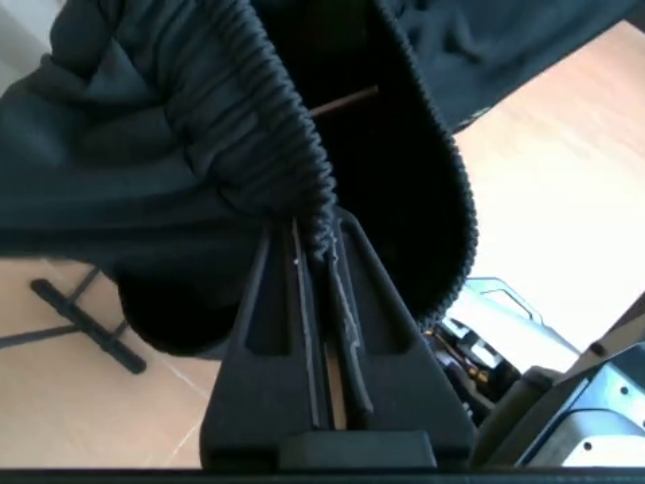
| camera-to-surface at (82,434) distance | 115 centimetres |
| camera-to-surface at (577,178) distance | 135 centimetres |
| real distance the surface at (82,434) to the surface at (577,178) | 158 centimetres |
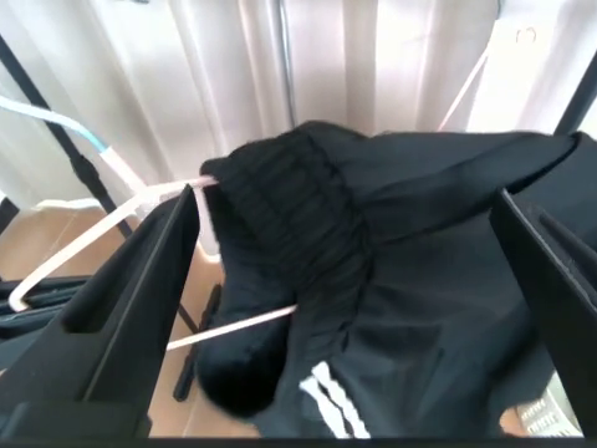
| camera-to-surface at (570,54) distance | 70 centimetres |
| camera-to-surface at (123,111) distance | 107 centimetres |
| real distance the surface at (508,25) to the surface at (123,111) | 92 centimetres |
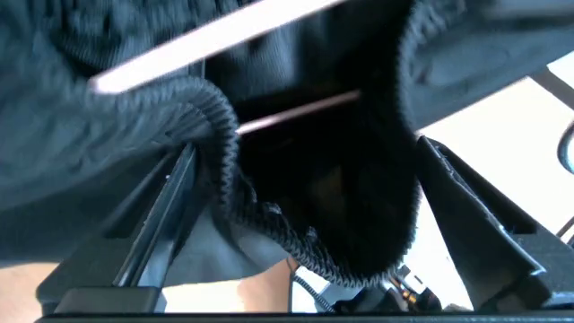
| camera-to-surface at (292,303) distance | 88 centimetres |
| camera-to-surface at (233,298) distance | 112 centimetres |
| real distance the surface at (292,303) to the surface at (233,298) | 33 centimetres |
